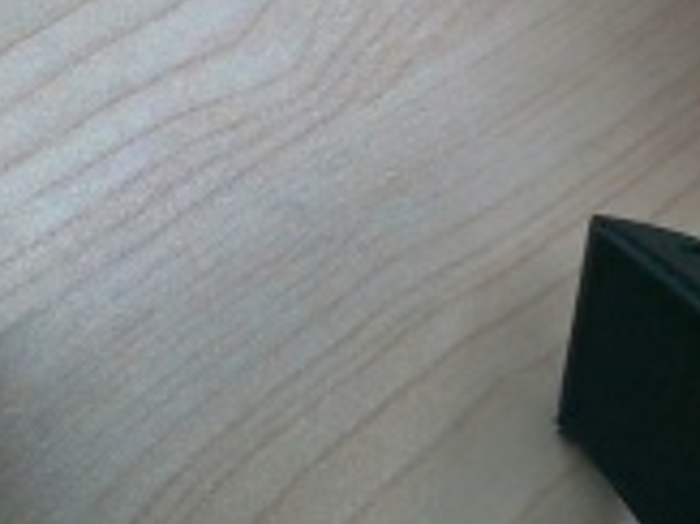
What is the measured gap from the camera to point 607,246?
3.60 inches

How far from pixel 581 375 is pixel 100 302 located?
0.054 meters

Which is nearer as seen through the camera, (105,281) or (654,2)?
(105,281)

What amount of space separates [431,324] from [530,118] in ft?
0.110

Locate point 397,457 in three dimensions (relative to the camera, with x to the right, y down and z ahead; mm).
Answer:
(5, 22, 105)

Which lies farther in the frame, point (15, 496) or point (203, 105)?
point (203, 105)

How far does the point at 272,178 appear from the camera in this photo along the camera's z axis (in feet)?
0.388

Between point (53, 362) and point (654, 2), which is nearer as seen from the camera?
point (53, 362)

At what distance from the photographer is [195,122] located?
120mm

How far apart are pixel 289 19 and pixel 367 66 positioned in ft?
0.043

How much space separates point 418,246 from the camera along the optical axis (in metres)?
0.117

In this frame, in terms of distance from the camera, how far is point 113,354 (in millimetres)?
105

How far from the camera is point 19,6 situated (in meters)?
0.125

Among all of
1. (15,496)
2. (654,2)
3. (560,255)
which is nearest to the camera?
(15,496)

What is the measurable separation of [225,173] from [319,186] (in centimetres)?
1.2

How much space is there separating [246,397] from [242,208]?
0.024 metres

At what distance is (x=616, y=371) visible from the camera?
90 millimetres

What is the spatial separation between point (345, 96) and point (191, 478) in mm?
55

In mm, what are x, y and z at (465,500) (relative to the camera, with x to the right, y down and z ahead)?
(12, 26, 104)

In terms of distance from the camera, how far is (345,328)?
4.37 inches

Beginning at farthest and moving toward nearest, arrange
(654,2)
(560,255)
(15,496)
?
(654,2) > (560,255) > (15,496)

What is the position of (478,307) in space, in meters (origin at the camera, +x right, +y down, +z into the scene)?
(0.015, 0.005, 0.115)

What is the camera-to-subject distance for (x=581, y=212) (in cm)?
12.3
